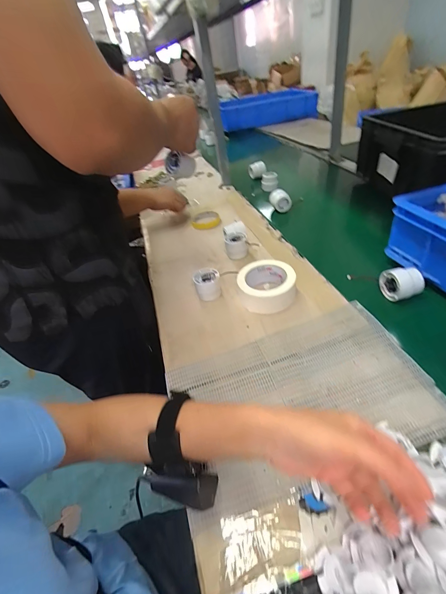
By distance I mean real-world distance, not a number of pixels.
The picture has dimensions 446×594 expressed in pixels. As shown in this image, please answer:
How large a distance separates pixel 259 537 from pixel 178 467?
114mm

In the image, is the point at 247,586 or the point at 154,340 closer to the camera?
the point at 247,586

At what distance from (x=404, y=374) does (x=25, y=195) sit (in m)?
0.535

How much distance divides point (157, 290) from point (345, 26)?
3.169 ft

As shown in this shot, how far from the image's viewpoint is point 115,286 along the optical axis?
454mm

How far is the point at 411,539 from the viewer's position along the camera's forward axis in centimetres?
25.4

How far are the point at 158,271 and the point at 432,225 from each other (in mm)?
567

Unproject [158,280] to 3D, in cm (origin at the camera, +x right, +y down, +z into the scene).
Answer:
(-15.1, -3.9, 67.4)

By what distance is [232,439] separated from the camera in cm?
26.5

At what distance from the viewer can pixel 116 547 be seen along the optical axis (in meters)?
0.385

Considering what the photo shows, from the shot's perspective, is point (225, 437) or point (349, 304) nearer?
point (225, 437)

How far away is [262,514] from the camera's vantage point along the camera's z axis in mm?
312

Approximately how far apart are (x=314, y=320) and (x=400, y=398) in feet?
0.564

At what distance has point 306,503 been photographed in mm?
314

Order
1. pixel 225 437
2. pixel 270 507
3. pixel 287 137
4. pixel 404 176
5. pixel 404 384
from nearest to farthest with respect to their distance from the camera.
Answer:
pixel 225 437, pixel 270 507, pixel 404 384, pixel 404 176, pixel 287 137

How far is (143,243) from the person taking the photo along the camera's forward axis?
939mm

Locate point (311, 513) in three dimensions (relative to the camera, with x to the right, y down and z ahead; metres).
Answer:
(0.095, 0.233, 0.308)

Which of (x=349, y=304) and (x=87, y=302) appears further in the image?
(x=349, y=304)

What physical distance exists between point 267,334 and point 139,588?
0.374 metres

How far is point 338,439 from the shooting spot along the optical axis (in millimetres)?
224

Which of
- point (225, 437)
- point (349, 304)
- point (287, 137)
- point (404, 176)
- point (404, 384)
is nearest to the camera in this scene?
point (225, 437)

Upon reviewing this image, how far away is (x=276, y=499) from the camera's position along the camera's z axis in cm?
32.1

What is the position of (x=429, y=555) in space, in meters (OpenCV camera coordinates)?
(0.174, 0.219, 0.242)
